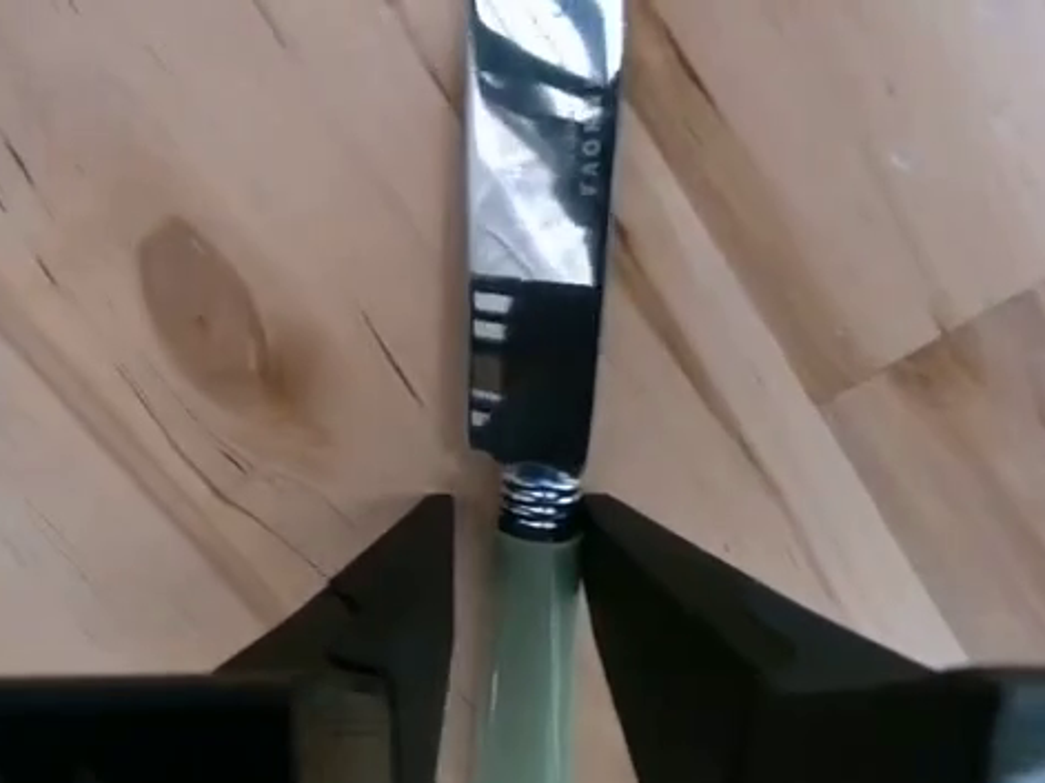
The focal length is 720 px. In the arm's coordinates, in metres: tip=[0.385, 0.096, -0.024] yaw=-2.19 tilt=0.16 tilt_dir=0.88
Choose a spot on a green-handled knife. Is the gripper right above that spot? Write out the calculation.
Green-handled knife: at (522, 600)
Where the gripper would land: (533, 521)
Gap right in the picture ≈ 0.000 m
Gap up in the picture ≈ -0.002 m
Picture right, in the arm's axes = (cos(yaw), sin(yaw)) = (cos(-2.19), sin(-2.19)) = (-0.580, -0.814)
Picture up, in the arm's axes = (-sin(yaw), cos(yaw)) = (0.814, -0.580)
Move = gap right * picture right + gap up * picture up = 0.000 * (-0.580, -0.814) + (-0.002) * (0.814, -0.580) = (-0.002, 0.001) m
Target = tip + move = (0.385, 0.096) + (-0.002, 0.001) = (0.383, 0.097) m
Length of the move = sqrt((-0.002)^2 + 0.001^2) = 0.002 m
Lined up (within 0.02 m)? 0.002 < 0.02, so yes
